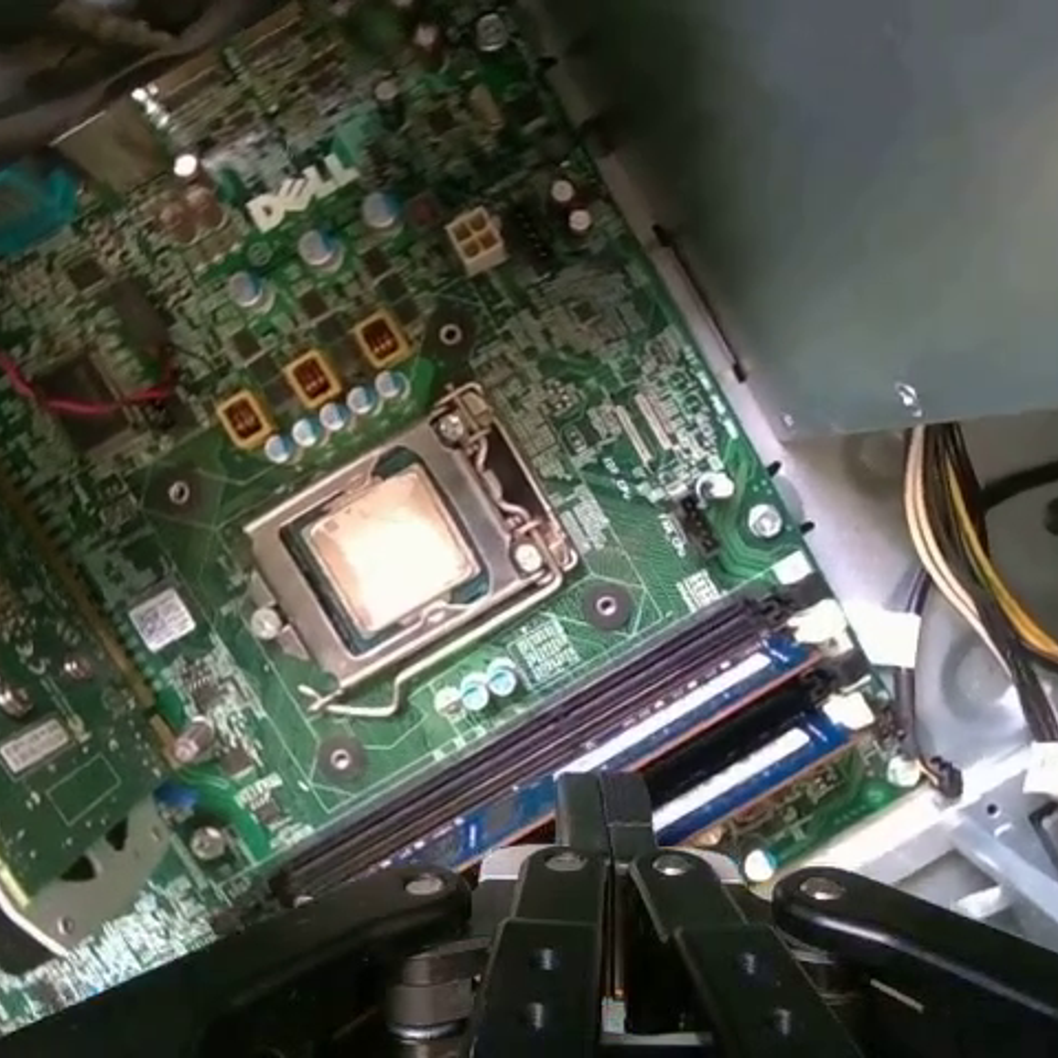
Say the motherboard at 289,486 is blown leftward. Does it drift toward the edge or the middle of the image?
the edge
Suppose the photo fades out column by column, beginning on the left. Is the motherboard at 289,486 gone before the middle of the picture?
yes
